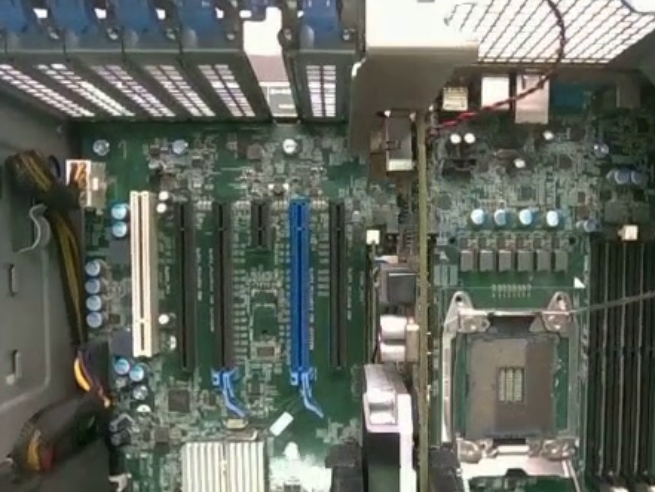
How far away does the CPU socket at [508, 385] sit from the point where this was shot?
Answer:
314 millimeters.
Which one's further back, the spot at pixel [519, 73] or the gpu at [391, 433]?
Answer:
The spot at pixel [519, 73], it's more distant.
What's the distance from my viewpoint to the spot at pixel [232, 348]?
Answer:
316 millimeters or so.
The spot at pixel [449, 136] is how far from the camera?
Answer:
314 millimeters from the camera.
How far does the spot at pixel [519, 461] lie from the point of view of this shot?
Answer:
Roughly 305 millimeters from the viewpoint.
